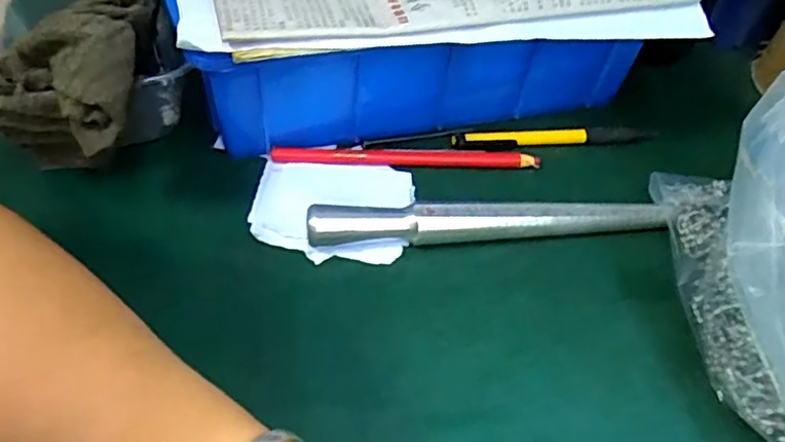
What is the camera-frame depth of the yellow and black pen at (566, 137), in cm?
41.1
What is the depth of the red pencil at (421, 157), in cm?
38.6
